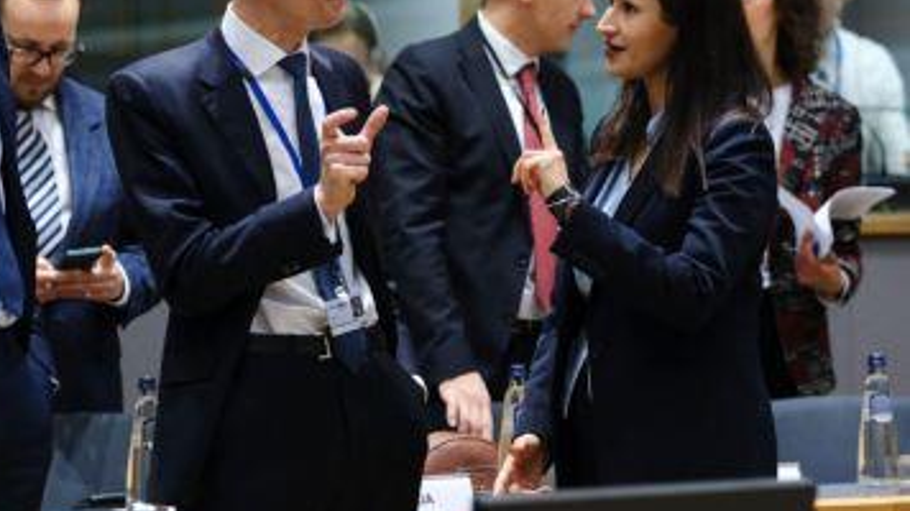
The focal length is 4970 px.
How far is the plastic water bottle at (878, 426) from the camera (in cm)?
917.1
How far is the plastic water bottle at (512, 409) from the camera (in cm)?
885.6
